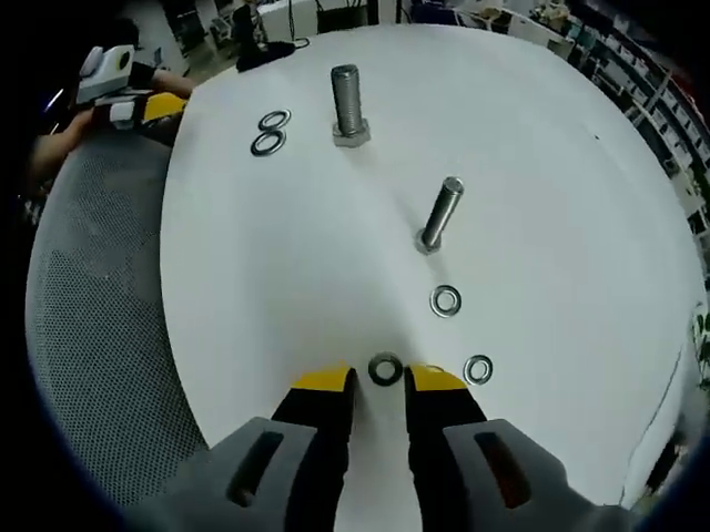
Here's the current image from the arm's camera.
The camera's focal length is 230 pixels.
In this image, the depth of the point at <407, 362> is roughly 0.123 m.
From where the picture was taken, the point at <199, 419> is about 0.110 m away.
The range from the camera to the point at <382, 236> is 0.147 m.
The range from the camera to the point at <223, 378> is 0.121 m.
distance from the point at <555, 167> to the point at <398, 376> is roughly 0.242 m
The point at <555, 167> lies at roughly 0.167 m from the camera.
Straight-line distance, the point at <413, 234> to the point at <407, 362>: 0.079 m.
